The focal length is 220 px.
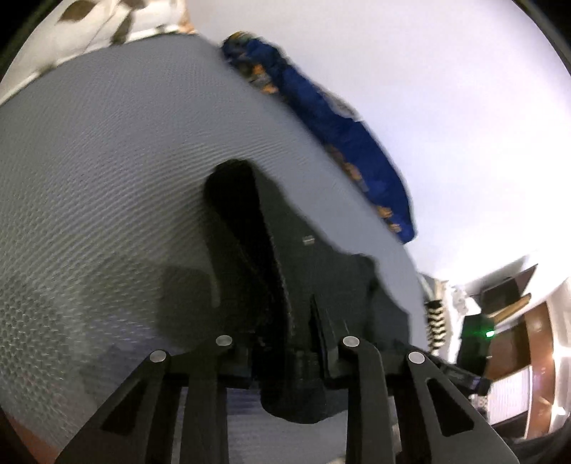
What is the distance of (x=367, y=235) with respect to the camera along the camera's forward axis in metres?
0.461

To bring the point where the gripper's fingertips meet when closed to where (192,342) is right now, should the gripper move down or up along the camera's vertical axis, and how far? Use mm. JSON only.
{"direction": "down", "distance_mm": 37}

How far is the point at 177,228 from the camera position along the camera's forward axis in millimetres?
155

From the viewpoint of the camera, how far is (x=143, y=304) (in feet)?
0.381

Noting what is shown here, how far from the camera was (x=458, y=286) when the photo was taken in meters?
1.212

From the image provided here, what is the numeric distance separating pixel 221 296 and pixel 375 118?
0.565m

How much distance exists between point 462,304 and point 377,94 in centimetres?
139.8

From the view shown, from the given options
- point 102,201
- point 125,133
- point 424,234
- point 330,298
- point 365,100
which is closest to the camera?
point 102,201

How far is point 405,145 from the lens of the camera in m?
0.533

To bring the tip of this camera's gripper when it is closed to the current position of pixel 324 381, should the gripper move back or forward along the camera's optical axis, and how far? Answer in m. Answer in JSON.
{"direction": "back", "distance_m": 0.068}

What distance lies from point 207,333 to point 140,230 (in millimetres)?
89

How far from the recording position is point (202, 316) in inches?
5.70

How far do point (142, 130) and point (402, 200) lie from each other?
64.2 cm

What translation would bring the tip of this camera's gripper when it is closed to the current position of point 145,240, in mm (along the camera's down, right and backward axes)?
(-34, -100, -2)

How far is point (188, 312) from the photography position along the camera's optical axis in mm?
138

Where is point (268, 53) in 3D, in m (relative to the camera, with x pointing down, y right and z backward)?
(-0.355, -0.036, -0.305)

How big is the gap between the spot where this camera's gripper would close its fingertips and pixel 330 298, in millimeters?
106

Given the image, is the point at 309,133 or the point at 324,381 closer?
the point at 324,381

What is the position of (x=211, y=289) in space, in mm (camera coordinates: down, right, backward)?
(38, -58, -159)

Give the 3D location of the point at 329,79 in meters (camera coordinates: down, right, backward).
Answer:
(-0.383, 0.102, -0.416)

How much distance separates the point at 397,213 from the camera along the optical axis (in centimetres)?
60.5

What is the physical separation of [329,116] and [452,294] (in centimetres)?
139.8

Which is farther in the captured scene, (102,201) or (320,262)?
(320,262)

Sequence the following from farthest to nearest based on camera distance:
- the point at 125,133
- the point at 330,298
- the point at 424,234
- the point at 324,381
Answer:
the point at 424,234, the point at 330,298, the point at 125,133, the point at 324,381

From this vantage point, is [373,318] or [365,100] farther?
[365,100]

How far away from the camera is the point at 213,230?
0.591 feet

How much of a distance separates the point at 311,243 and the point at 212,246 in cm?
10.2
